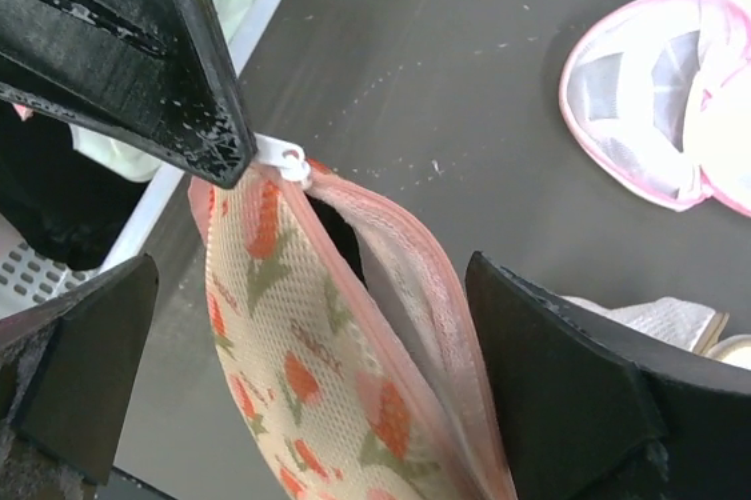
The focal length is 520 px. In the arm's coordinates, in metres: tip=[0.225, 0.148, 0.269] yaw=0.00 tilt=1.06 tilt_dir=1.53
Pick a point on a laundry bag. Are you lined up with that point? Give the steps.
Laundry bag: at (290, 284)
Going straight down, the gripper lands at: (311, 265)
Offset right in the image ≈ -0.006 m
Offset up in the image ≈ -0.006 m
Image right, in the arm's axes = (cos(yaw), sin(yaw)) = (cos(0.00), sin(0.00)) = (1.000, 0.000)
Image up, in the arm's axes = (-sin(yaw), cos(yaw)) = (0.000, 1.000)
Move = offset right * image right + offset up * image up = -0.006 * (1.000, 0.000) + (-0.006) * (0.000, 1.000) = (-0.006, -0.006) m
Goal = tip + move = (0.225, 0.148) + (-0.006, -0.006) = (0.219, 0.142) m
Distance to move = sqrt((-0.006)^2 + (-0.006)^2) = 0.008 m
Lined up (within 0.02 m)? 0.008 < 0.02, so yes
